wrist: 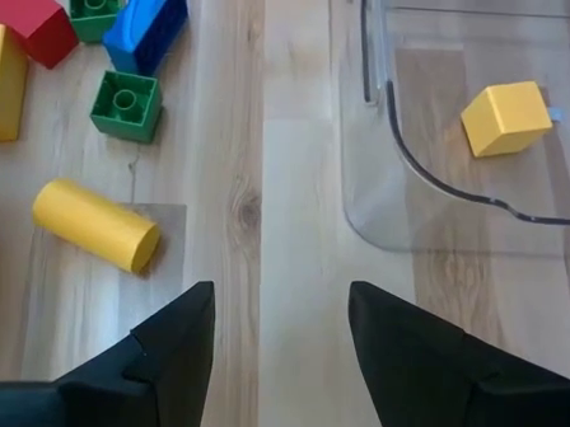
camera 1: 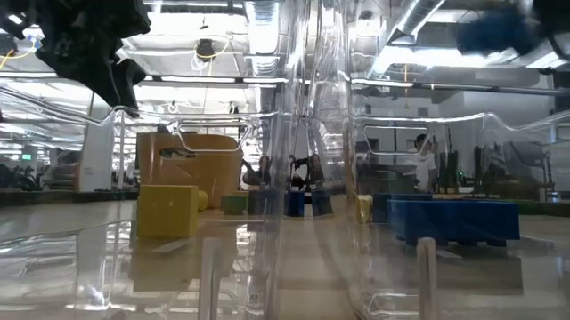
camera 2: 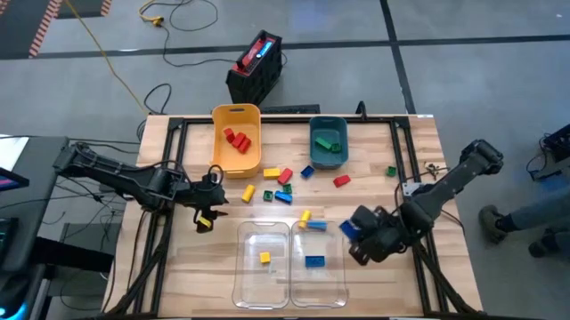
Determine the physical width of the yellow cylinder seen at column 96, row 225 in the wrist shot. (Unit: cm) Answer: 2.9
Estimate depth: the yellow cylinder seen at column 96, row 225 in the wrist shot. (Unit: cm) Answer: 21.4
